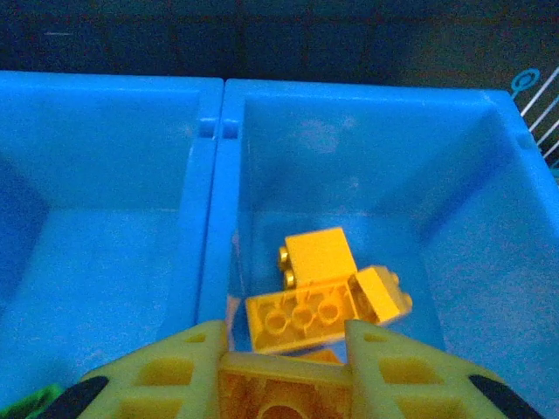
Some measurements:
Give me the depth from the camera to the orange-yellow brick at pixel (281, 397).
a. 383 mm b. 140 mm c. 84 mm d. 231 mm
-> c
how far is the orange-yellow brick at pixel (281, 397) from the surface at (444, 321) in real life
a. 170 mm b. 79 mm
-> a
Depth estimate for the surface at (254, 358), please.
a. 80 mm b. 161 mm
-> a
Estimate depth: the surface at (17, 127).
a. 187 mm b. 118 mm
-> a
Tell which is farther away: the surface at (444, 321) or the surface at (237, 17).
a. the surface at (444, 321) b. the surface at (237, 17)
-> a
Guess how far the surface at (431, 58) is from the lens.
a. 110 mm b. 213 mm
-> b
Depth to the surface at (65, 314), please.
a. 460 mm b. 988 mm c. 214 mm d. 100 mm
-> c
